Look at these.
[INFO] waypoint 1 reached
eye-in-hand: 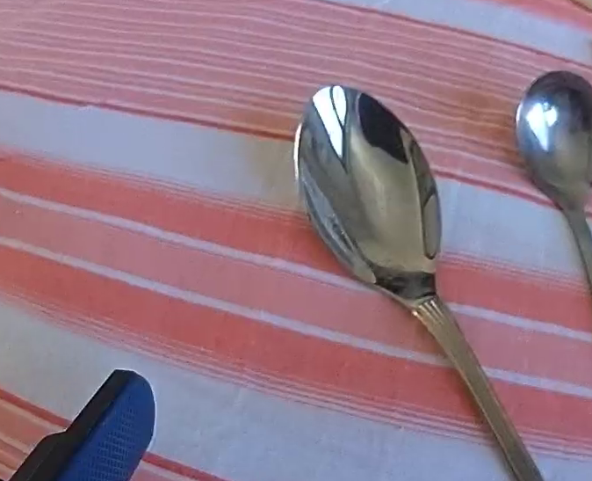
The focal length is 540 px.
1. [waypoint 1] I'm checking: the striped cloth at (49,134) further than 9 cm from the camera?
yes
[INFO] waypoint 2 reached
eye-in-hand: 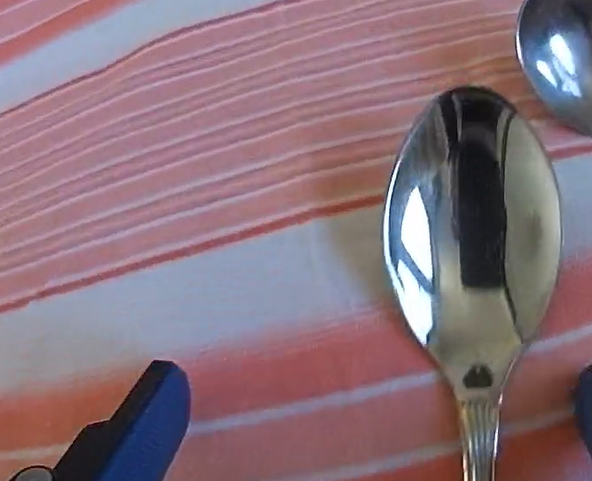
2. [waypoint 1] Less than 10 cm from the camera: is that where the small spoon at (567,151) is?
no
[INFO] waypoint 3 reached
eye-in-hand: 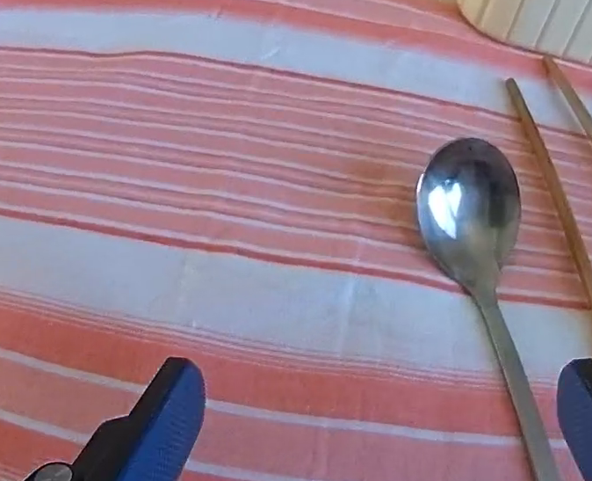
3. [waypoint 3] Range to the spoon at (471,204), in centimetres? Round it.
approximately 15 cm
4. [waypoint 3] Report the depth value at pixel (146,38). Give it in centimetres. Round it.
approximately 21 cm
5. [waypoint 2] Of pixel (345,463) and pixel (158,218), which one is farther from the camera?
pixel (158,218)
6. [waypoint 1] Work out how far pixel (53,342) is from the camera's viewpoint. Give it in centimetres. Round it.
approximately 14 cm
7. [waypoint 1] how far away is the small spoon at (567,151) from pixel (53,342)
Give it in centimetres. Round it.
approximately 17 cm
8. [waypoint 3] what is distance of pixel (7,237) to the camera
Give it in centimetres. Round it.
approximately 16 cm
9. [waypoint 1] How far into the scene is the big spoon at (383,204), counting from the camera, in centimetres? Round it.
approximately 15 cm
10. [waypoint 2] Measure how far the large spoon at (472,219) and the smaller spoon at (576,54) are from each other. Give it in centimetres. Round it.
approximately 6 cm
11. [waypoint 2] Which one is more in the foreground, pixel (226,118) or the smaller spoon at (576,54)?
the smaller spoon at (576,54)
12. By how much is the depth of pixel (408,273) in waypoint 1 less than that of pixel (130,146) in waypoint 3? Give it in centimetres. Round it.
3 cm
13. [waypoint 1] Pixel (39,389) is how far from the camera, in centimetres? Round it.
approximately 14 cm
